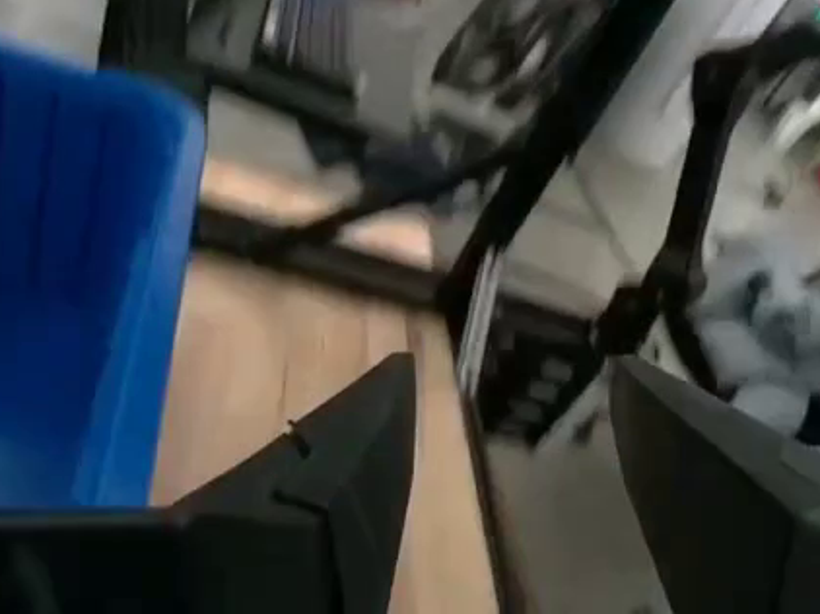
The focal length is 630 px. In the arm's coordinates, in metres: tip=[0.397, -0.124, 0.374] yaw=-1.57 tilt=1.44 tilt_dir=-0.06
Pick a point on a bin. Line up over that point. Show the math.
Bin: at (18, 160)
Where the gripper would land: below the picture
Error right in the picture ≈ -0.244 m
Error up in the picture ≈ 0.316 m
Picture right, in the arm's axes = (cos(yaw), sin(yaw)) = (cos(-1.57), sin(-1.57)) = (0.001, -1.000)
Picture up, in the arm's axes = (-sin(yaw), cos(yaw)) = (1.000, 0.001)
Move = error right × picture right + error up × picture up = -0.244 × (0.001, -1.000) + 0.316 × (1.000, 0.001) = (0.316, 0.244) m
New position = tip + move = (0.397, -0.124) + (0.316, 0.244) = (0.713, 0.120) m
Distance to move = √(0.316² + 0.244²) = 0.399 m
Lined up before the move (within 0.02 m)? 0.399 ≥ 0.02, so no
